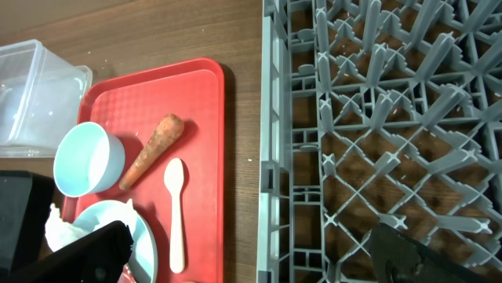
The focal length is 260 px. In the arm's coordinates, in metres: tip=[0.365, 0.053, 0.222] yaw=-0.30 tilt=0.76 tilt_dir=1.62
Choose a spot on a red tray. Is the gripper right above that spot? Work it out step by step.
Red tray: at (128, 102)
Spot straight below the gripper: (307, 219)
Gap right in the image: about -0.302 m
Gap up in the image: about 0.194 m
Image right, in the arm's axes = (cos(yaw), sin(yaw)) = (cos(-0.30), sin(-0.30)) = (0.955, -0.296)
Image up, in the arm's axes = (-sin(yaw), cos(yaw)) = (0.296, 0.955)
Move = gap right * image right + gap up * image up = -0.302 * (0.955, -0.296) + 0.194 * (0.296, 0.955) = (-0.231, 0.275) m
Goal = tip + move = (0.365, 0.053) + (-0.231, 0.275) = (0.134, 0.328) m
Distance to move = sqrt((-0.231)^2 + 0.275^2) = 0.359 m
Lined up (within 0.02 m)? 0.359 >= 0.02, so no
